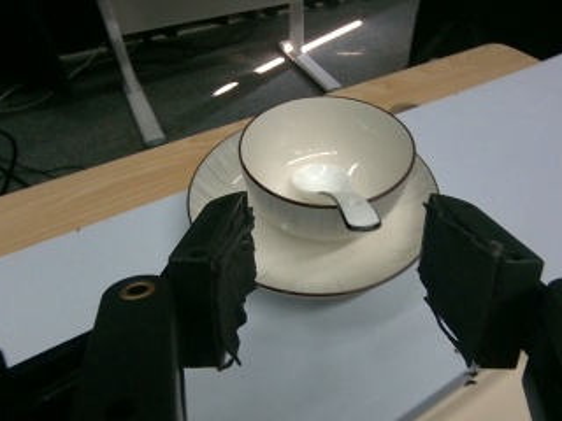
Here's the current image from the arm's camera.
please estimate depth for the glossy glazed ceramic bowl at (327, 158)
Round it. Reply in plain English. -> The camera is separated from the glossy glazed ceramic bowl at (327, 158) by 0.30 m.
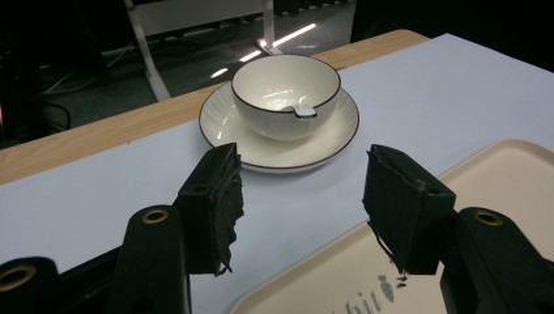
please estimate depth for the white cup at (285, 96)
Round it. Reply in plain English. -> The camera is separated from the white cup at (285, 96) by 0.35 m.
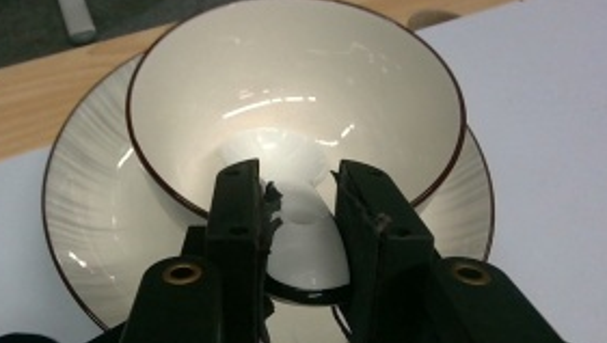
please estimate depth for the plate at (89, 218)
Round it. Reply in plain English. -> The camera is separated from the plate at (89, 218) by 0.18 m.
